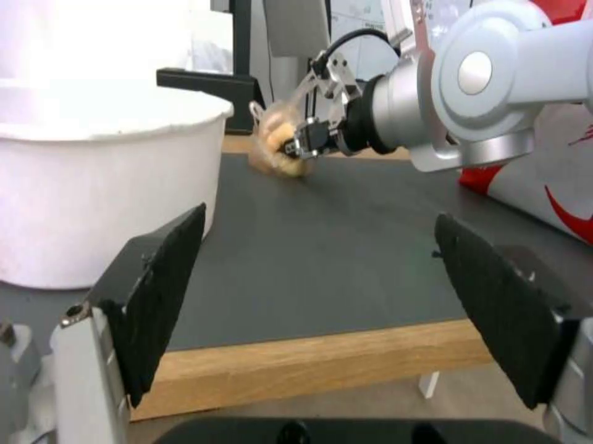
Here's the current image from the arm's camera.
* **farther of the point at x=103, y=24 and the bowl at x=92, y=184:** the point at x=103, y=24
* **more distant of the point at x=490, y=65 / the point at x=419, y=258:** the point at x=419, y=258
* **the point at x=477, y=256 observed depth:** 4.0 inches
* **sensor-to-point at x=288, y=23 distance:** 71.1 inches
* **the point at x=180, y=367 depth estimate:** 6.9 inches
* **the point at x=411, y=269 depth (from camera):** 11.3 inches
